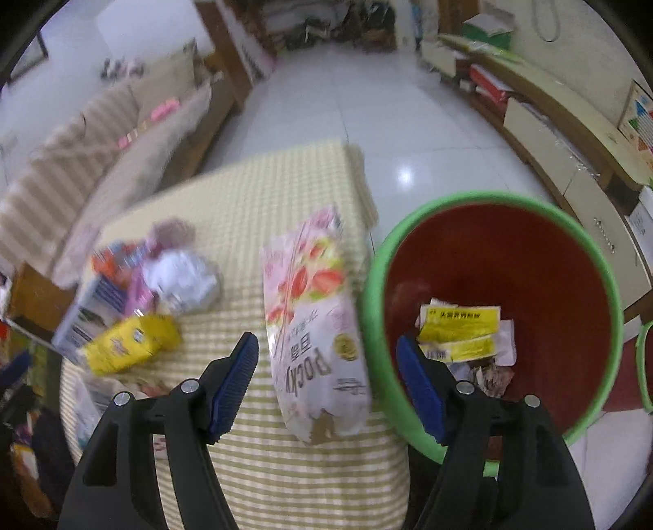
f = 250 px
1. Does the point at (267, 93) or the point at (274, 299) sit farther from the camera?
the point at (267, 93)
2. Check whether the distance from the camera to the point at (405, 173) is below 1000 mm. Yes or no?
yes
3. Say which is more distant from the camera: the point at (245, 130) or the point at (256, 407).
the point at (245, 130)
